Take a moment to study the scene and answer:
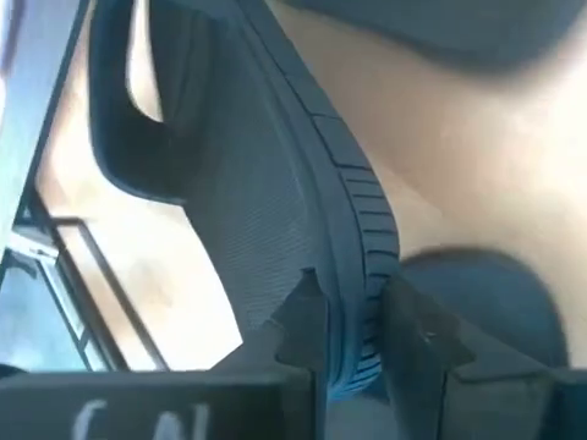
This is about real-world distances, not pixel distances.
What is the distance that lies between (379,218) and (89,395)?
0.246 ft

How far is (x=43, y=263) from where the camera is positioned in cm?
46.9

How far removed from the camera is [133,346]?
0.37 meters

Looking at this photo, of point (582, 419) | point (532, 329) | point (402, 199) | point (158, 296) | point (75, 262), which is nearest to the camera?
point (582, 419)

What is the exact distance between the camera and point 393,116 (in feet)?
0.66

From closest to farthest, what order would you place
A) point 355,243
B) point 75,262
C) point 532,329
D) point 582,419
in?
point 582,419
point 355,243
point 532,329
point 75,262

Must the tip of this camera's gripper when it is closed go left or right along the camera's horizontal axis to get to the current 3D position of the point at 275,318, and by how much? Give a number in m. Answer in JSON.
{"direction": "left", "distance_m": 0.022}

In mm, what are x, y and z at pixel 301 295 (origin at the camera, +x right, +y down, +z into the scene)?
(2, 15, 81)

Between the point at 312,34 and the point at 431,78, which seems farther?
the point at 312,34

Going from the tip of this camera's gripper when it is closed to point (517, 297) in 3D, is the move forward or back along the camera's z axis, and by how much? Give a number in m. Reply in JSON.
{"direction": "forward", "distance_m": 0.053}

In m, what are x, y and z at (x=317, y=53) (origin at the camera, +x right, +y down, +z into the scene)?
(0.014, -0.098, 0.234)

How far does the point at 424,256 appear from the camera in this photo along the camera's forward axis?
19.1 cm

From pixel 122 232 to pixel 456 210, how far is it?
0.31m

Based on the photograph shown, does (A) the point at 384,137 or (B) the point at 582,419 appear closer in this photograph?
(B) the point at 582,419

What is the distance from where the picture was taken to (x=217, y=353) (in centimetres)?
29.7

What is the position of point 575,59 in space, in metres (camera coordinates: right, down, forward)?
(0.113, -0.065, 0.151)

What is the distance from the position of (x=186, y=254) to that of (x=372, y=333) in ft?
0.83

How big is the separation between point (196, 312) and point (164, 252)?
0.06 metres

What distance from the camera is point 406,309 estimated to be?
7.5cm

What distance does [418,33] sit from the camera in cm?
19.2

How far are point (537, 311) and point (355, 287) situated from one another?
4.44 inches

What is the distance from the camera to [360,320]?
8.9 centimetres

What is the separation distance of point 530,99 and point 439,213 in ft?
0.20

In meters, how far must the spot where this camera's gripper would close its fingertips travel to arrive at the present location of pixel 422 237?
0.10

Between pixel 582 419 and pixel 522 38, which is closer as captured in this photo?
pixel 582 419

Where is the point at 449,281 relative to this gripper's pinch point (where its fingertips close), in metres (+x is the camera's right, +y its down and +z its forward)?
(0.053, 0.009, 0.069)

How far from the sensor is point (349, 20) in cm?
22.0
